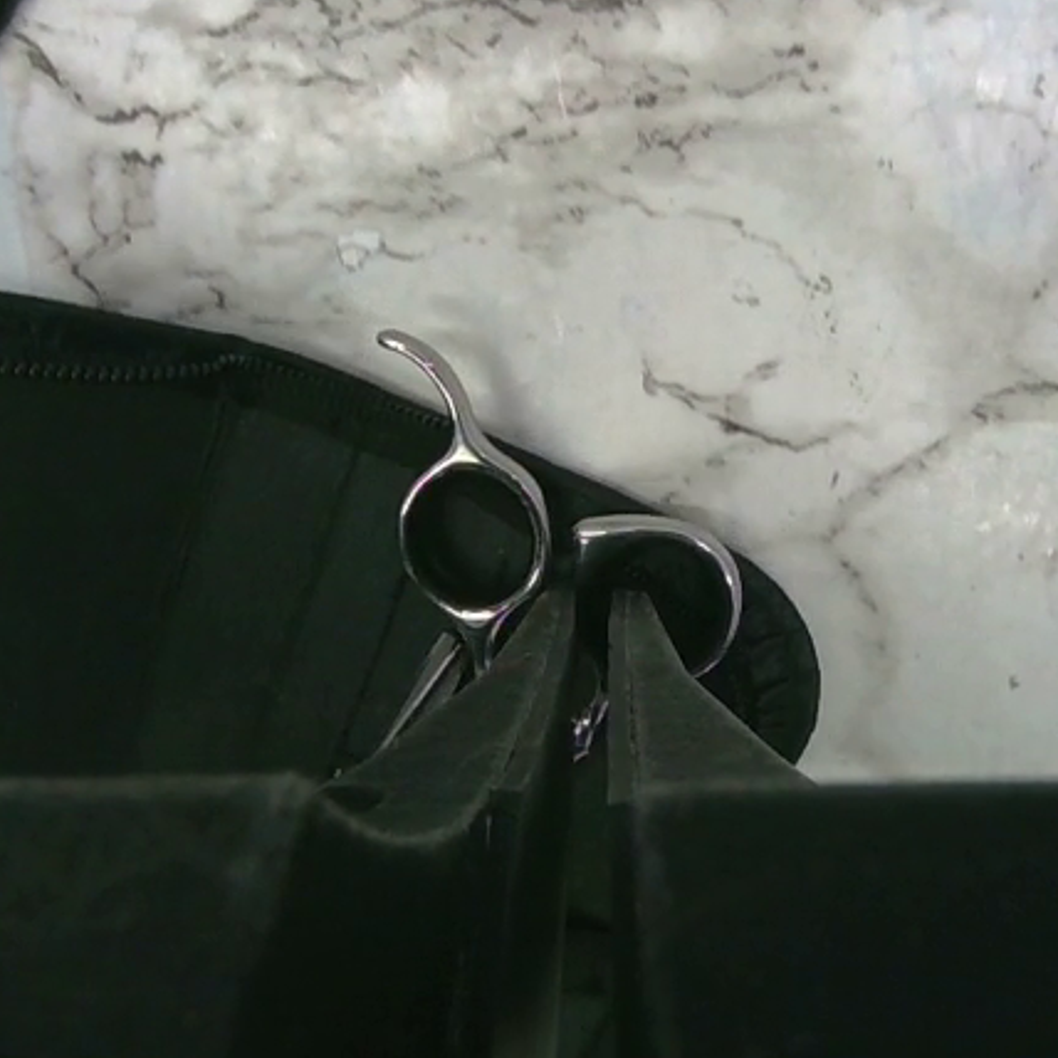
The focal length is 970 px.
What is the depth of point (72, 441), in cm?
16.3
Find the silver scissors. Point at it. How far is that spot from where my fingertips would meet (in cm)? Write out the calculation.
Where the fingertips would meet: at (597, 615), depth ≈ 14.9 cm
Silver scissors: at (463, 653), depth ≈ 16.4 cm
Ahead = object depth - fingertip depth = 16.4 - 14.9 = 1.5 cm
Right of the fingertips ≈ -2.3 cm
Down from the fingertips ≈ 0.9 cm
Straight-line distance = √(ahead² + right² + down²) = √(1.5² + (-2.3)² + 0.9²) = 2.9 cm
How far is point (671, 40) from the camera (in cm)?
13.7
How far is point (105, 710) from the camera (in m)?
0.177
